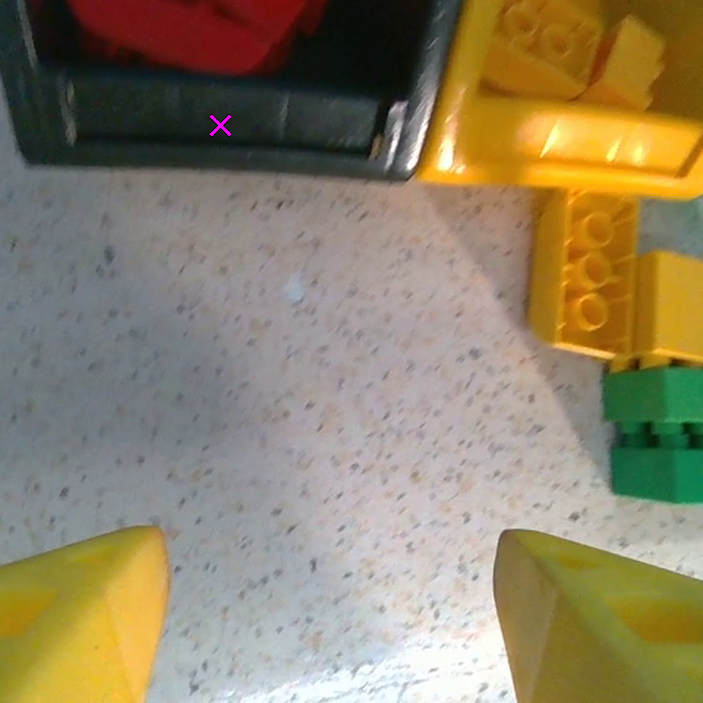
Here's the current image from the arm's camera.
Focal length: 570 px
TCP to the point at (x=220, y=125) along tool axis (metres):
0.112
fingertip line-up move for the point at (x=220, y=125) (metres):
left: 0.033 and up: 0.056
